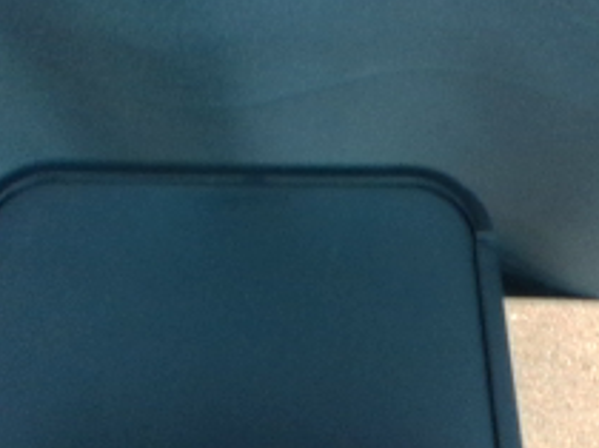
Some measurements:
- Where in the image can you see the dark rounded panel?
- (223, 366)
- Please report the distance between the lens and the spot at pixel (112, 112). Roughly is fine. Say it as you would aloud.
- thirty-seven centimetres
